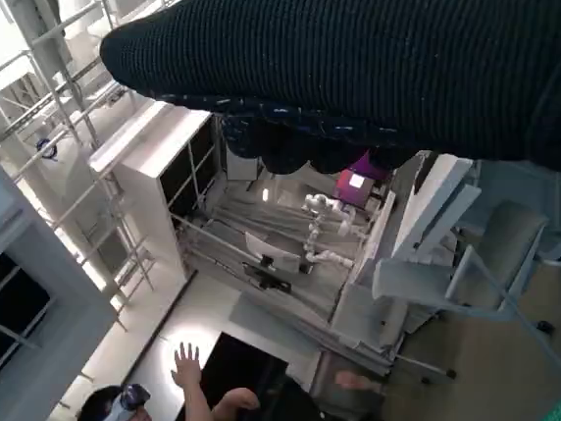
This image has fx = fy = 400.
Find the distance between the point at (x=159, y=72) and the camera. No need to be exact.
3 inches.
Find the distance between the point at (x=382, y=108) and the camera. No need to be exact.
3 inches.
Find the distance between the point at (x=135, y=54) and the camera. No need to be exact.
3 inches.
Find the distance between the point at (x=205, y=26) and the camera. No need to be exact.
3 inches.
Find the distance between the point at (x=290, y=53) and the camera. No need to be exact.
3 inches.
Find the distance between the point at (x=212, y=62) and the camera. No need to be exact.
3 inches.
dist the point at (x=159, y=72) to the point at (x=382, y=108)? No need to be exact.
2 inches.
